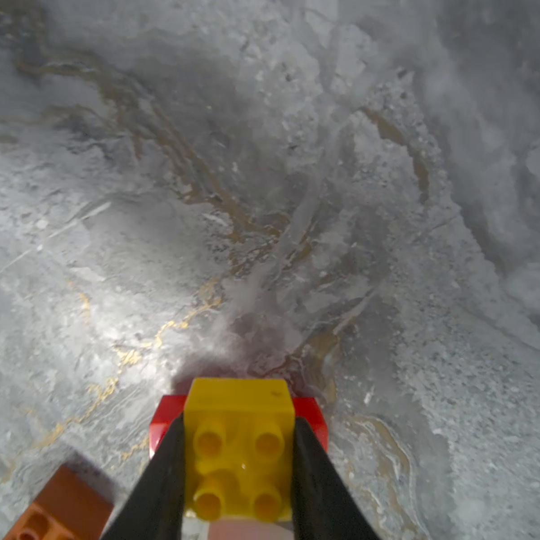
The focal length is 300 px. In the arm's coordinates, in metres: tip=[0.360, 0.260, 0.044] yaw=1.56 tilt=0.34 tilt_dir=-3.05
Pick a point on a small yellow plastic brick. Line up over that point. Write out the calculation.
Small yellow plastic brick: at (238, 413)
Where the gripper would land: (244, 436)
Gap right in the image ≈ -0.001 m
Gap up in the image ≈ 0.013 m
Image right, in the arm's axes = (cos(yaw), sin(yaw)) = (cos(1.56), sin(1.56)) = (0.011, 1.000)
Image up, in the arm's axes = (-sin(yaw), cos(yaw)) = (-1.000, 0.011)
Move = gap right * image right + gap up * image up = -0.001 * (0.011, 1.000) + 0.013 * (-1.000, 0.011) = (-0.013, -0.001) m
Goal = tip + move = (0.360, 0.260) + (-0.013, -0.001) = (0.347, 0.259) m
Distance to move = sqrt((-0.013)^2 + (-0.001)^2) = 0.013 m
Lined up before the move (within 0.02 m)? 0.013 < 0.02, so yes
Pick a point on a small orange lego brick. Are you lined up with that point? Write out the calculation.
Small orange lego brick: at (67, 512)
Where the gripper would land: (244, 436)
Gap right in the image ≈ -0.074 m
Gap up in the image ≈ -0.053 m
Image right, in the arm's axes = (cos(yaw), sin(yaw)) = (cos(1.56), sin(1.56)) = (0.011, 1.000)
Image up, in the arm's axes = (-sin(yaw), cos(yaw)) = (-1.000, 0.011)
Move = gap right * image right + gap up * image up = -0.074 * (0.011, 1.000) + (-0.053) * (-1.000, 0.011) = (0.052, -0.075) m
Goal = tip + move = (0.360, 0.260) + (0.052, -0.075) = (0.412, 0.185) m
Distance to move = sqrt(0.052^2 + (-0.075)^2) = 0.091 m
Lined up (within 0.02 m)? 0.091 >= 0.02, so no
